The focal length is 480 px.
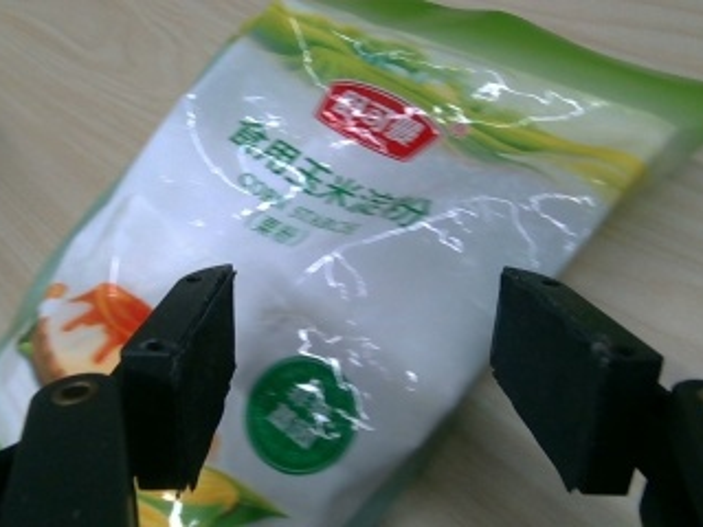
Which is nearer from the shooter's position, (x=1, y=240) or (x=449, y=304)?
(x=449, y=304)

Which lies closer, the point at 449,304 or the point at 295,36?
the point at 449,304

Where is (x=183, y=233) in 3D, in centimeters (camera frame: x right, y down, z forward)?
(-4.9, -0.9, 13.6)

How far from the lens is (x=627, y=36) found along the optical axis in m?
0.18

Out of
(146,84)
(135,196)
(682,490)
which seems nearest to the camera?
(682,490)

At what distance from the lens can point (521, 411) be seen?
0.293ft

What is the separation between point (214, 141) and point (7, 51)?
0.19 meters

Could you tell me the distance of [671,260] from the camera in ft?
0.47

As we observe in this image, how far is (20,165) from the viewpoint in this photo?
20.8cm

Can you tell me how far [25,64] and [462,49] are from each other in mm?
226

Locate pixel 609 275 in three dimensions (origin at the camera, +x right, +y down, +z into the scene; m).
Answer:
(0.075, 0.004, 0.145)

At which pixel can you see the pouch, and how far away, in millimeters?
(370,273), 121 millimeters

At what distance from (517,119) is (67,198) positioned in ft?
0.58

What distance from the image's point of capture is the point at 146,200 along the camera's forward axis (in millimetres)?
141

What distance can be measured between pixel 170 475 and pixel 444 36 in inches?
5.69

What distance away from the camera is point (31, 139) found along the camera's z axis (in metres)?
0.21

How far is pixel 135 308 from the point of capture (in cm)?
12.4

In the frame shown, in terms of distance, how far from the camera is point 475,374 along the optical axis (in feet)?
0.35
